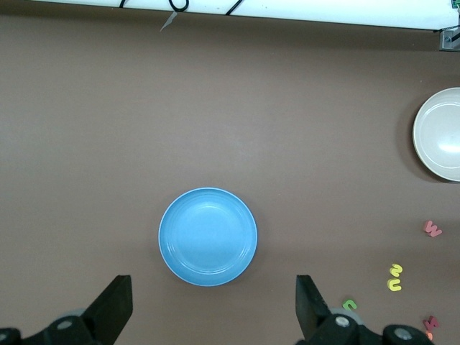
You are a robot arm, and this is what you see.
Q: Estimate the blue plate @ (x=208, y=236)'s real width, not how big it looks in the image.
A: I'd estimate 7.8 inches.
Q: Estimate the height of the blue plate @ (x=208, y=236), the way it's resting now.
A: It stands 0.7 inches high.
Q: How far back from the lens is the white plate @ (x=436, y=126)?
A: Around 23.1 inches.
